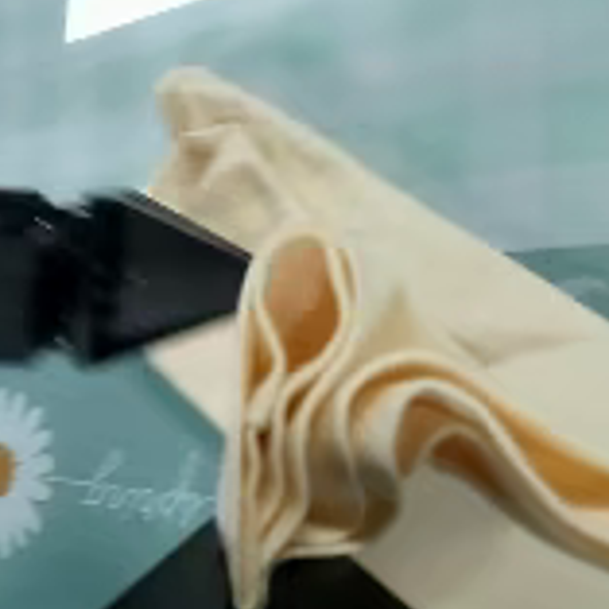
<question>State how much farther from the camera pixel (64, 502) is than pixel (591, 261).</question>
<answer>16.3 cm</answer>
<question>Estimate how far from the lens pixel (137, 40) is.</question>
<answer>60.4 cm</answer>
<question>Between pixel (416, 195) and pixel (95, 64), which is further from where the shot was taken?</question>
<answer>pixel (95, 64)</answer>
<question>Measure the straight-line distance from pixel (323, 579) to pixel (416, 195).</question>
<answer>34.0 cm</answer>
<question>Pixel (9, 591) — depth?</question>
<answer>59.1 cm</answer>
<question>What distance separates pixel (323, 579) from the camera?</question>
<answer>14.8 cm</answer>
